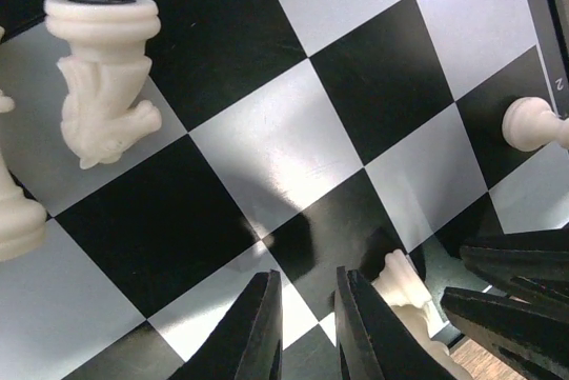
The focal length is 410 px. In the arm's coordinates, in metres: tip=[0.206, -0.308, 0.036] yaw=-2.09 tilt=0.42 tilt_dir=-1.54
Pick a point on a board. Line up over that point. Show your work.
Board: pixel (343, 52)
Where the gripper would land: (293, 271)
Offset right in the picture ≈ 0.014 m
Offset up in the picture ≈ 0.055 m
Picture right, in the arm's axes = (cos(yaw), sin(yaw)) = (cos(-2.09), sin(-2.09)) = (-0.496, -0.868)
Picture up, in the arm's axes = (-sin(yaw), cos(yaw)) = (0.868, -0.496)
Move = offset right × picture right + offset up × picture up = 0.014 × (-0.496, -0.868) + 0.055 × (0.868, -0.496) = (0.041, -0.039) m
New position = tip + move = (0.206, -0.308) + (0.041, -0.039) = (0.247, -0.347) m
Distance to move = √(0.041² + (-0.039)²) = 0.057 m
Already lined up (within 0.02 m)? 0.057 ≥ 0.02, so no
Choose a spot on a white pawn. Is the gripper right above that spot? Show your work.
White pawn: pixel (530, 125)
Where the gripper would land: (293, 271)
Offset right in the picture ≈ 0.068 m
Offset up in the picture ≈ 0.034 m
Picture right, in the arm's axes = (cos(yaw), sin(yaw)) = (cos(-2.09), sin(-2.09)) = (-0.496, -0.868)
Picture up, in the arm's axes = (-sin(yaw), cos(yaw)) = (0.868, -0.496)
Move = offset right × picture right + offset up × picture up = 0.068 × (-0.496, -0.868) + 0.034 × (0.868, -0.496) = (-0.004, -0.076) m
New position = tip + move = (0.206, -0.308) + (-0.004, -0.076) = (0.202, -0.384) m
Distance to move = √((-0.004)² + (-0.076)²) = 0.076 m
Lined up (within 0.02 m)? 0.076 ≥ 0.02, so no
